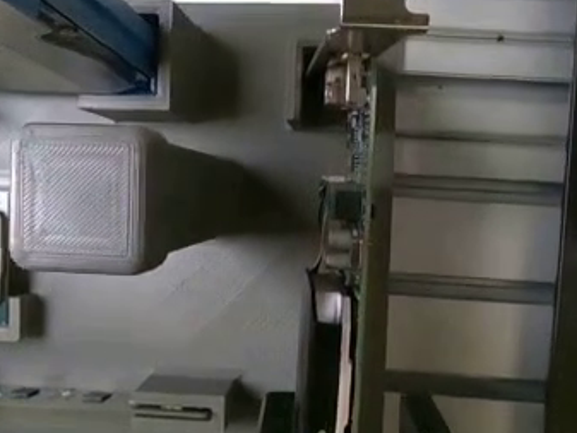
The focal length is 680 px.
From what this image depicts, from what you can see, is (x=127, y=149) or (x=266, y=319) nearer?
(x=127, y=149)

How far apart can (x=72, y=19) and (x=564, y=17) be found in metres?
0.19

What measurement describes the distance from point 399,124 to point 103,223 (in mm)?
167

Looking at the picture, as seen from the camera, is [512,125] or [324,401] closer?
[324,401]

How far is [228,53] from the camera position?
266 mm

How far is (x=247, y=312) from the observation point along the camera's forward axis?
0.875 ft

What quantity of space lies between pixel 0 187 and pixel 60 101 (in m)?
0.04

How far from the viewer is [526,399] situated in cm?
26.5

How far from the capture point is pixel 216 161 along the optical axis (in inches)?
9.61

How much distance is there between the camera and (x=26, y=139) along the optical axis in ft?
0.42

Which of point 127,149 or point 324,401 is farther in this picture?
point 324,401

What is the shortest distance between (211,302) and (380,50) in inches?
5.25

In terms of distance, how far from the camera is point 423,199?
269mm

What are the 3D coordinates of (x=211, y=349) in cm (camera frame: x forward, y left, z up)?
(26.8, 3.1, -5.3)

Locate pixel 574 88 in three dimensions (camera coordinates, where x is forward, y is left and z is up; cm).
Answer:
(24.3, -10.4, 4.7)

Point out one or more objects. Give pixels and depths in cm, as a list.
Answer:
- gpu (353,240): 19.1 cm

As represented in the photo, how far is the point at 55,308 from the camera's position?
0.27 meters

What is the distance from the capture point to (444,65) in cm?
26.7
